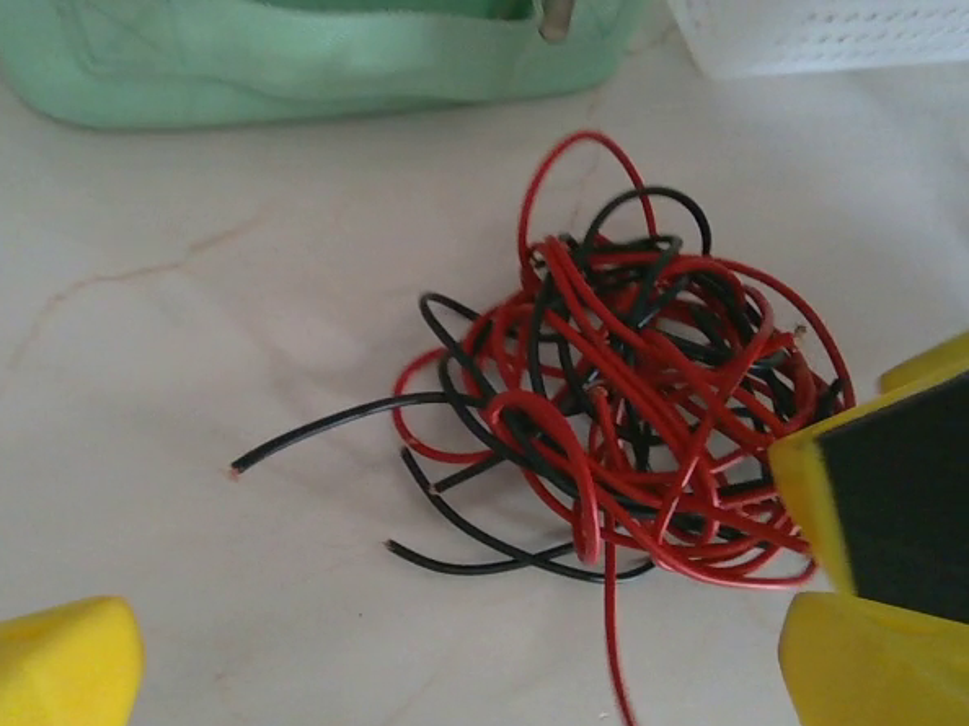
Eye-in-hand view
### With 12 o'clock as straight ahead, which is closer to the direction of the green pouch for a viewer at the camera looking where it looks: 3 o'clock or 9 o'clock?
9 o'clock

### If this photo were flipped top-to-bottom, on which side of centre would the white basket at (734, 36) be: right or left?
right

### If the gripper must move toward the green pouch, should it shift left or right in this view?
left

